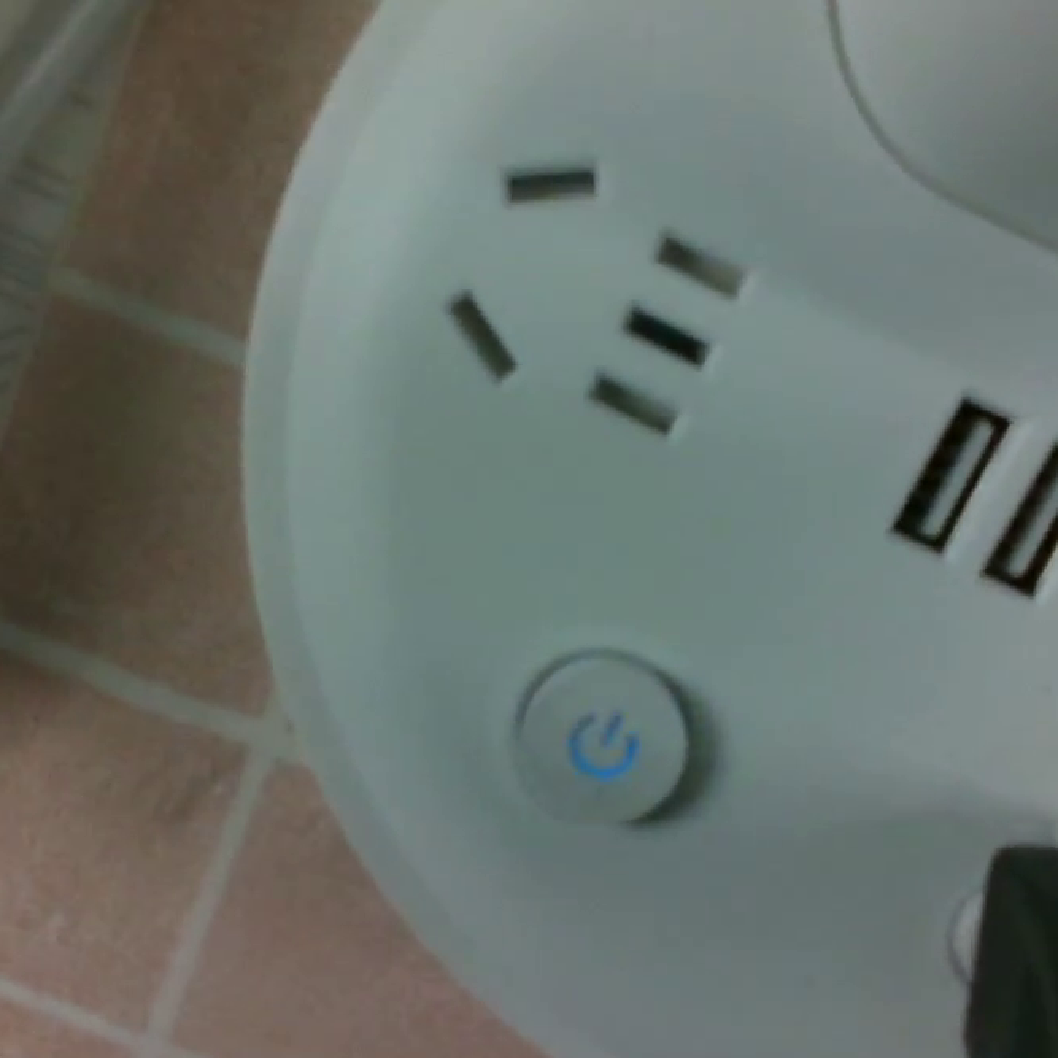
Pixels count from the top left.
Operator: How wide must the gripper open to fit around the round button at (601, 736)? Measure in inches.
Robot: about 0.6 in
Operator: In this picture, how far from the camera is the round button at (601, 736)? Measure in inches.
Robot: about 5.0 in
